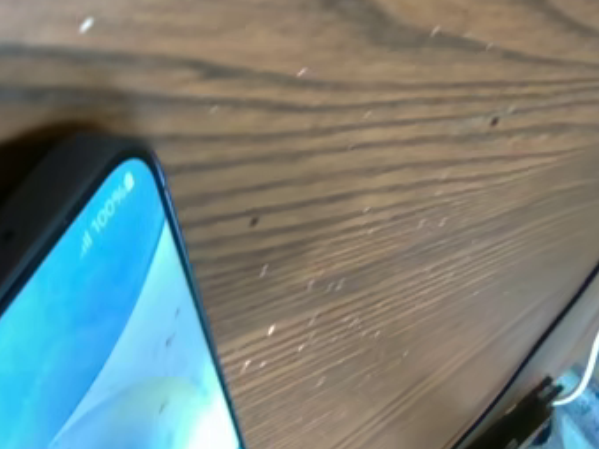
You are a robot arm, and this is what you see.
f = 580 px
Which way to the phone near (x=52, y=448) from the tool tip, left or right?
left
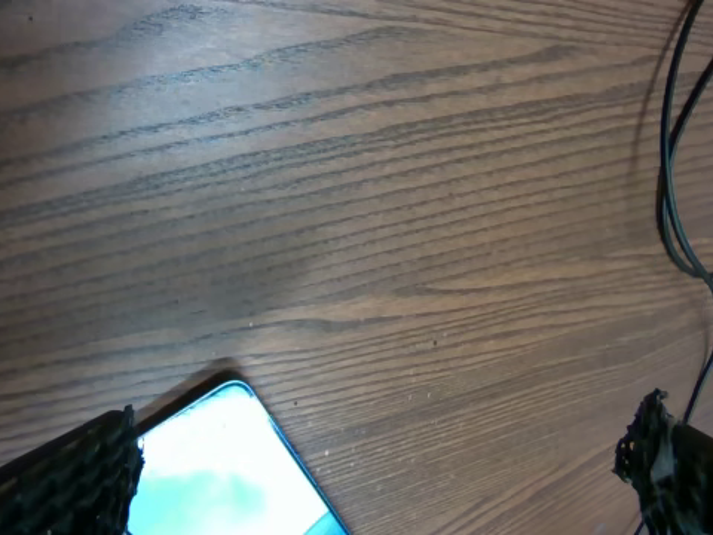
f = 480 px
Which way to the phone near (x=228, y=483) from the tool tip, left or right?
left
